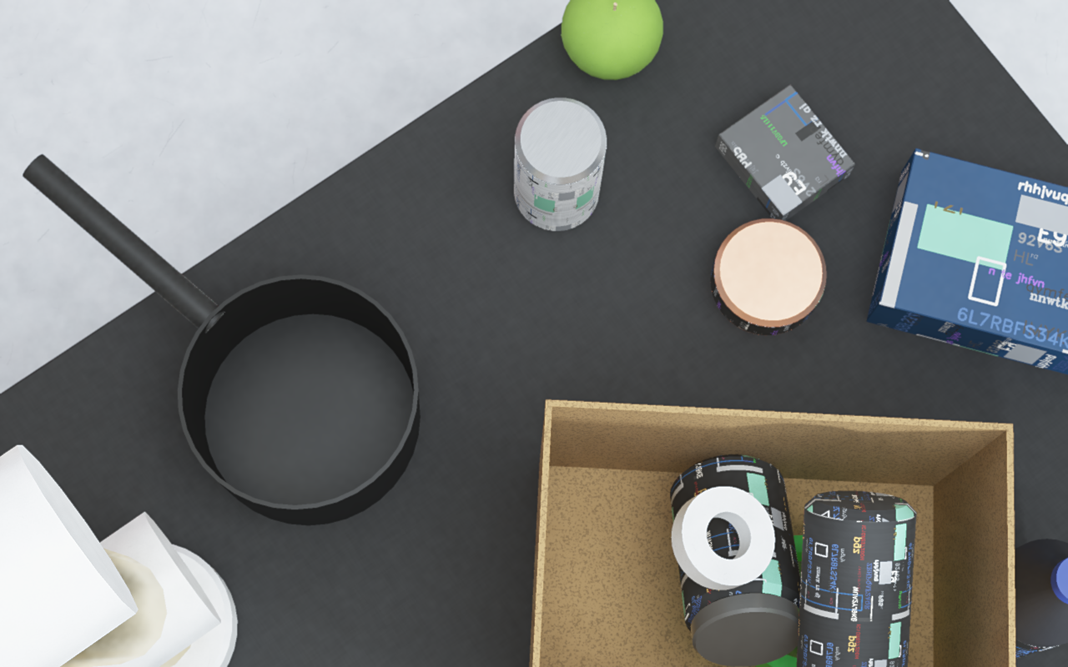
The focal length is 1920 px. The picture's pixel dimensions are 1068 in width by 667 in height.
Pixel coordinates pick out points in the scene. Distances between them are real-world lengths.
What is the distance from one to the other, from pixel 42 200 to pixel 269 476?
80.5 centimetres

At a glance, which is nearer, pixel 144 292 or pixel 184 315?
pixel 184 315

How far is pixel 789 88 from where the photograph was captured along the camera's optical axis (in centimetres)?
148.8

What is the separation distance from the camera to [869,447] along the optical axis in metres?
1.308

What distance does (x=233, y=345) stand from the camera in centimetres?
145.1

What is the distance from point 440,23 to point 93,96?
1.303ft

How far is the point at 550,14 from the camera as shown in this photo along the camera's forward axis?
217.8 centimetres

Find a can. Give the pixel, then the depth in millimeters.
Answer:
[558,163], 1372 millimeters

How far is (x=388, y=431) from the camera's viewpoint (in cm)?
144.3

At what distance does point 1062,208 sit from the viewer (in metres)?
1.441

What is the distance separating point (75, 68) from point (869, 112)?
101.5 centimetres

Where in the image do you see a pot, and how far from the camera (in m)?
[277,378], 1.452 m

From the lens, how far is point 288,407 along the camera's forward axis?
56.94 inches

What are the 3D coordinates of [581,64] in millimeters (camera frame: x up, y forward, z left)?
(207, 1479, -37)

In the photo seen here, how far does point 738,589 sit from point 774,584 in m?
0.025

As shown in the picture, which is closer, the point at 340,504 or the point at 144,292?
the point at 340,504

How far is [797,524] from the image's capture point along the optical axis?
1.432 m

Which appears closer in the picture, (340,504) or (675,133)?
(340,504)

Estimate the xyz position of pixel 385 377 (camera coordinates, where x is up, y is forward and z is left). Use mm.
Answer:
(-33, 1453, 112)
